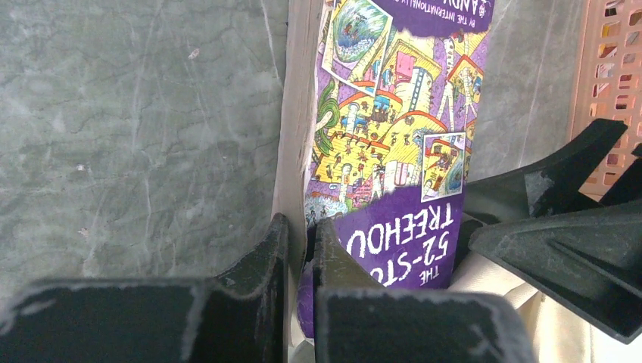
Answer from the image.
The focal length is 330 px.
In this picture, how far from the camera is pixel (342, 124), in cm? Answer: 14cm.
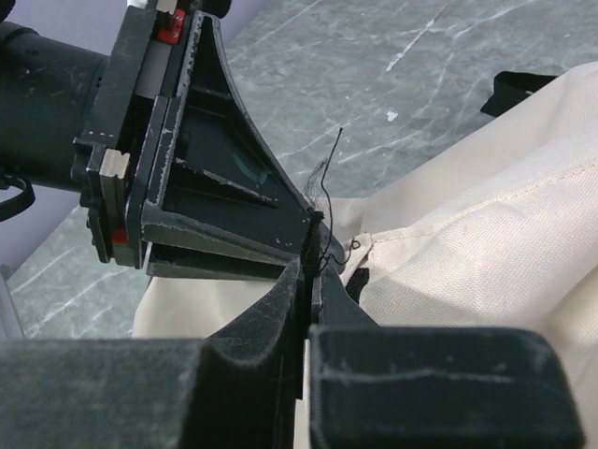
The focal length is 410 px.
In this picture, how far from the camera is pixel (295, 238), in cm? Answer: 17cm.
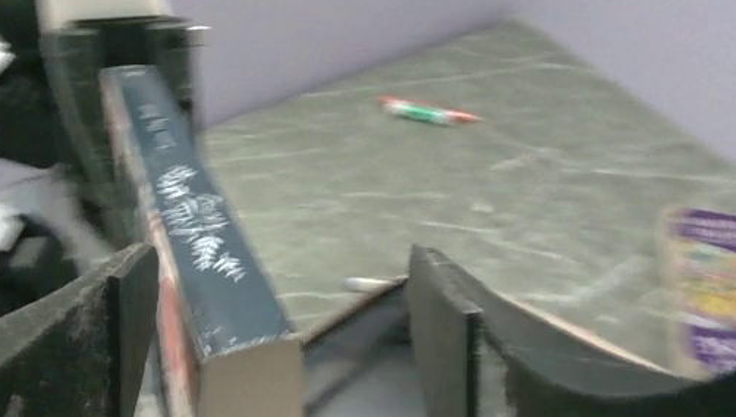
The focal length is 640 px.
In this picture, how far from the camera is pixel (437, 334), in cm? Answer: 14cm.
